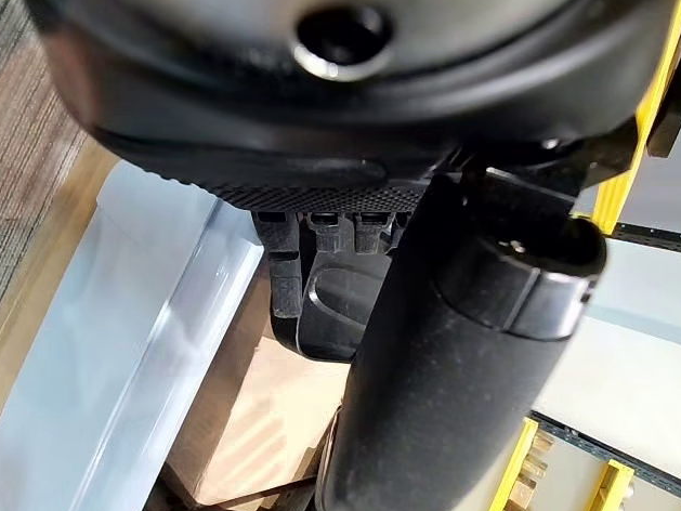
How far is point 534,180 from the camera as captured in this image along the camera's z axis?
5.7 cm

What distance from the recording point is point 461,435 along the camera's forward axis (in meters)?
0.071

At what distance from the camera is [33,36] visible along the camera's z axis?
0.409m

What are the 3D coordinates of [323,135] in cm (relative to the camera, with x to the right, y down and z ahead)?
(-0.3, -1.9, 5.4)

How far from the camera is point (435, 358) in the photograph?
65mm

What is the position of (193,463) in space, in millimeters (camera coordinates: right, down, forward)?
(-120, 171, 267)

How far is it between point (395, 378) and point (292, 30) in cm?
6.5

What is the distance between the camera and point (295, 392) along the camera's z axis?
0.320 metres

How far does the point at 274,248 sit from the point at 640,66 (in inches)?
4.82

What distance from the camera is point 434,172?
0.204ft

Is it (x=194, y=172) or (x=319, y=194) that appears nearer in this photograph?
(x=194, y=172)

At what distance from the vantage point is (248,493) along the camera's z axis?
30.2cm

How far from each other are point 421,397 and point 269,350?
234 mm

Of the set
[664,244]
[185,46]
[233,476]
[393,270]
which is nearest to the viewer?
[185,46]

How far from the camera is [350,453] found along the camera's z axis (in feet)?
0.282

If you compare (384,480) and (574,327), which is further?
(384,480)

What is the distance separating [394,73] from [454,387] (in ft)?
0.191

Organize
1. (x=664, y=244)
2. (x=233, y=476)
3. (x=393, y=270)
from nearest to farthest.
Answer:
(x=393, y=270)
(x=233, y=476)
(x=664, y=244)

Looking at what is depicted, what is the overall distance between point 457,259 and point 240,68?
0.045 metres

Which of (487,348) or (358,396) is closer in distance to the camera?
(487,348)

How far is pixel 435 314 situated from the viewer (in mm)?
62

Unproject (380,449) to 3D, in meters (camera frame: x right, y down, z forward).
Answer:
(0.010, 0.048, 0.079)

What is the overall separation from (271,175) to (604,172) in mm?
62
